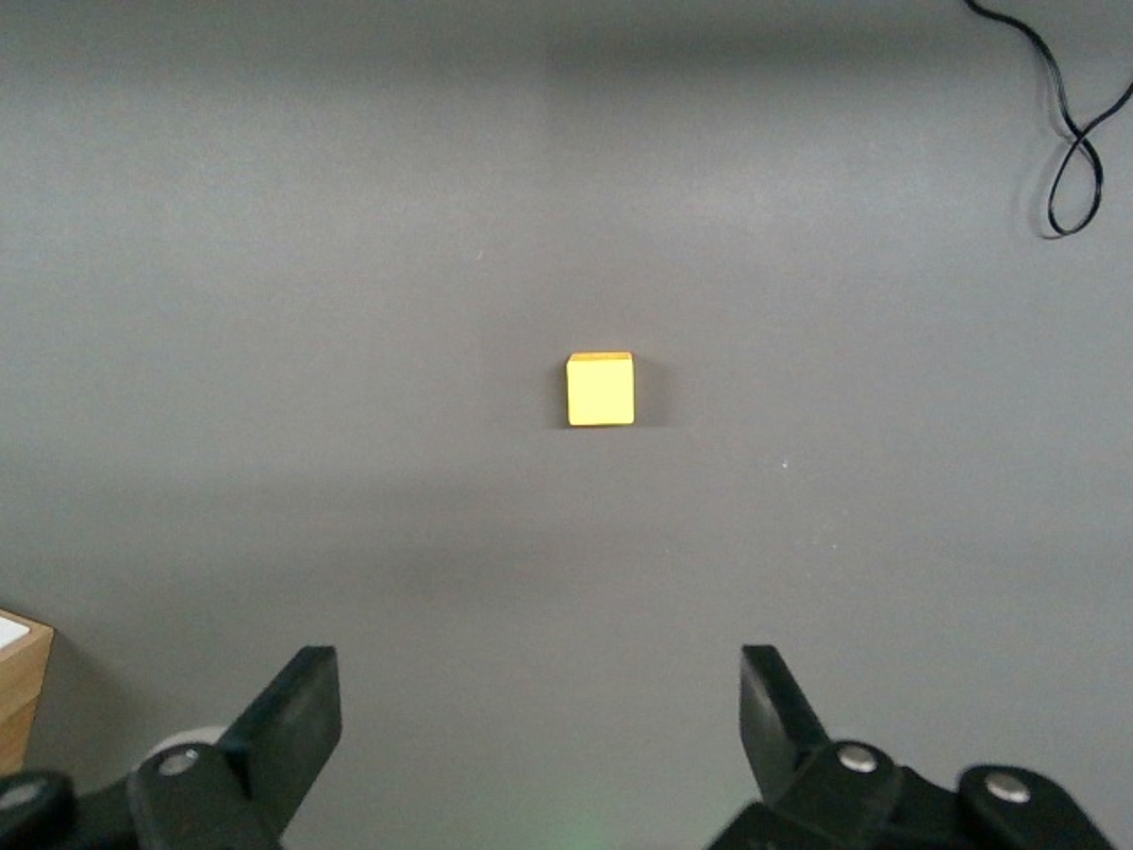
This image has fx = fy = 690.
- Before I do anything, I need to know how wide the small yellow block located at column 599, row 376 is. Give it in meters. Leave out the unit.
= 0.048
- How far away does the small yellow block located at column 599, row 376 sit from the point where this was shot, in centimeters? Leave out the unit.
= 52.2
